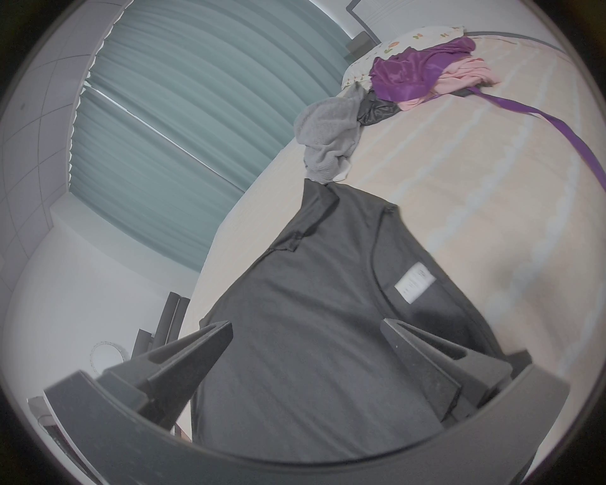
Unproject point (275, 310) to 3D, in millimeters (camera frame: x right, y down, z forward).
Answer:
(-43, 105, 239)

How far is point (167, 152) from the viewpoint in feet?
3.798

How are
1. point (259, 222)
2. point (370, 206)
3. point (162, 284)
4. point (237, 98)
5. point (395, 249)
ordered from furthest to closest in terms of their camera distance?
point (162, 284) → point (237, 98) → point (259, 222) → point (370, 206) → point (395, 249)

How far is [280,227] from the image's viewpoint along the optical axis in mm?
372

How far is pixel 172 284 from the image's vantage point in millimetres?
1887

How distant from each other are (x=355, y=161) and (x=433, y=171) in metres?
0.162

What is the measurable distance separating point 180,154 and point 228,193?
2.062ft

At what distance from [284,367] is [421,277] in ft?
0.599

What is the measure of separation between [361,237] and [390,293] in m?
0.074

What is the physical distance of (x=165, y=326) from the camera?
154.7 cm

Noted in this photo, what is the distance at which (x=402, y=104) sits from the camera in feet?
0.808

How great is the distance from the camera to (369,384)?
0.102 meters

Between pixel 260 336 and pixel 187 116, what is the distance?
68.11 inches

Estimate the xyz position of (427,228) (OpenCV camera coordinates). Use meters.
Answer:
(0.122, -0.014, 0.136)

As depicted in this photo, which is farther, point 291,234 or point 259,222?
point 259,222

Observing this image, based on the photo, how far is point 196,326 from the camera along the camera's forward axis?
52.6cm

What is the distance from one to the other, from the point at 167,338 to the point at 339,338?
2.410 m

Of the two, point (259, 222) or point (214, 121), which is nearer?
point (259, 222)

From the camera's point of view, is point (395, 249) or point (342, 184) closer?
point (395, 249)

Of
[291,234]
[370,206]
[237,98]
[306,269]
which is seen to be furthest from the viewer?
[237,98]

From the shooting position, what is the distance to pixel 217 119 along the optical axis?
1.081 metres

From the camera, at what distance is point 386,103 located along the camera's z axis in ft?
0.889

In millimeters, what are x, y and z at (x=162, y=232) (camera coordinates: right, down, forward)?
(-1868, -134, 1757)
